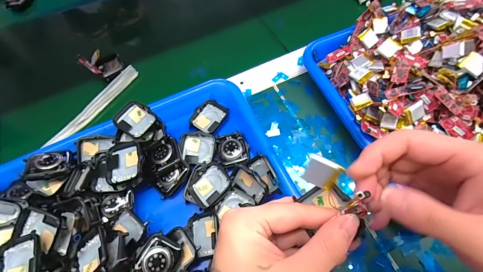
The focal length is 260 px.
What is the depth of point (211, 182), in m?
0.275
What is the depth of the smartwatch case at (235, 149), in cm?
30.7
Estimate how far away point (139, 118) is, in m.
0.299
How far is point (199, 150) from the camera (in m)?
0.302
